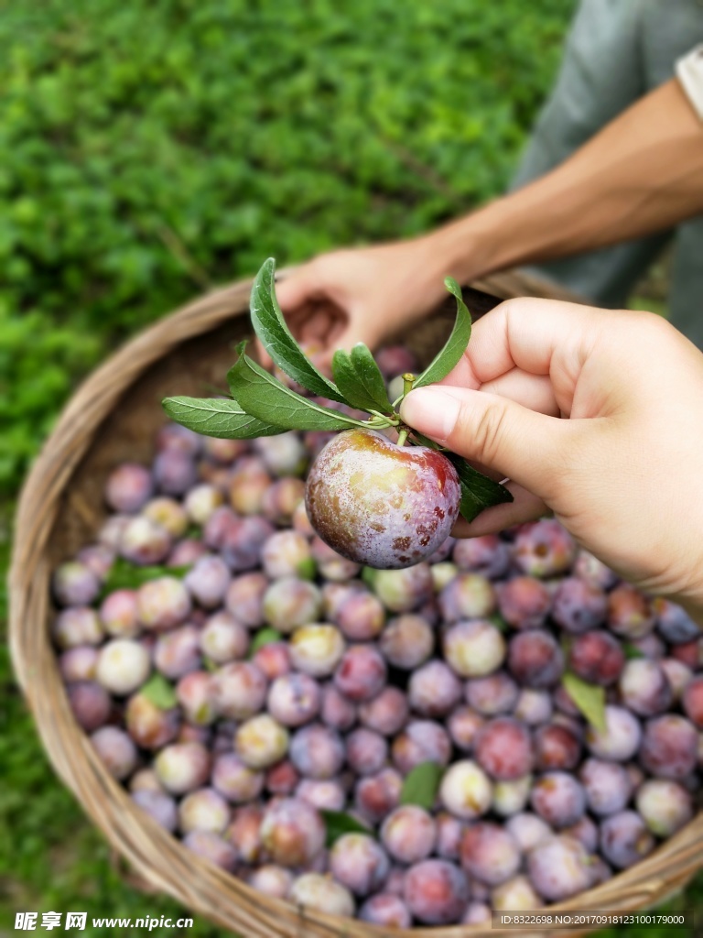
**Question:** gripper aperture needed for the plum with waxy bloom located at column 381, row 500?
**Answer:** 4.3 centimeters, roughly.

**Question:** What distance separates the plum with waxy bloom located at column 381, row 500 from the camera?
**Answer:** Roughly 35.4 centimeters from the viewpoint.

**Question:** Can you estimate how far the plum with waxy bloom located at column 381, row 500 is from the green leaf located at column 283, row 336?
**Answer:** 5.7 centimeters

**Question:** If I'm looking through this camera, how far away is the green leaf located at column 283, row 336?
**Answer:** The depth is 36.9 centimeters.

